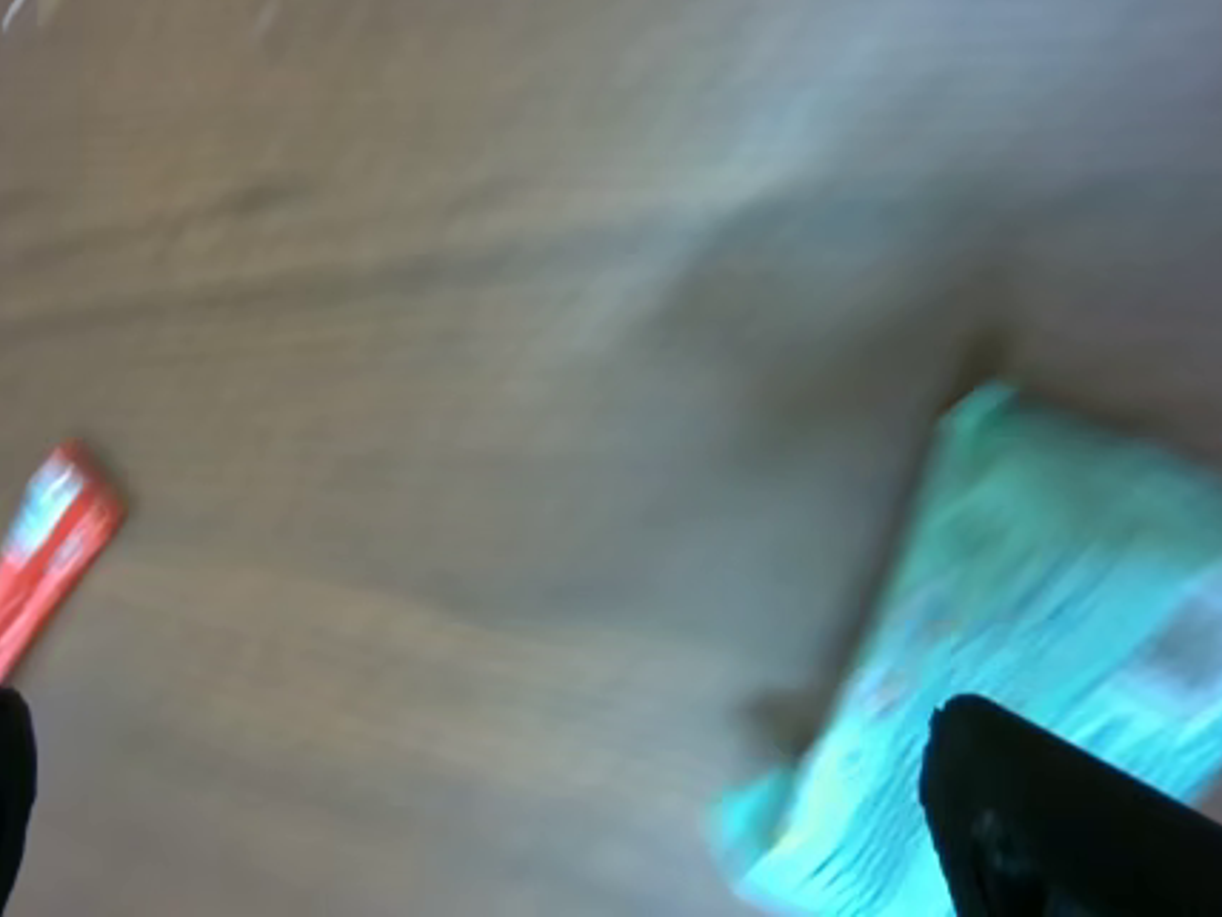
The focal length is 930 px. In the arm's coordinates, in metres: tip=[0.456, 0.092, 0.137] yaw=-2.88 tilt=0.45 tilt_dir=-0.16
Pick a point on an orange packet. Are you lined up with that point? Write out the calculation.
Orange packet: at (72, 512)
Spot straight below the gripper: (730, 411)
Gap right in the picture ≈ -0.215 m
Gap up in the picture ≈ -0.058 m
Picture right, in the arm's axes = (cos(yaw), sin(yaw)) = (cos(-2.88), sin(-2.88)) = (-0.966, -0.259)
Picture up, in the arm's axes = (-sin(yaw), cos(yaw)) = (0.259, -0.966)
Move = gap right × picture right + gap up × picture up = -0.215 × (-0.966, -0.259) + (-0.058) × (0.259, -0.966) = (0.193, 0.112) m
New position = tip + move = (0.456, 0.092) + (0.193, 0.112) = (0.649, 0.204) m
Distance to move = √(0.193² + 0.112²) = 0.223 m
Lined up (within 0.02 m)? 0.223 ≥ 0.02, so no
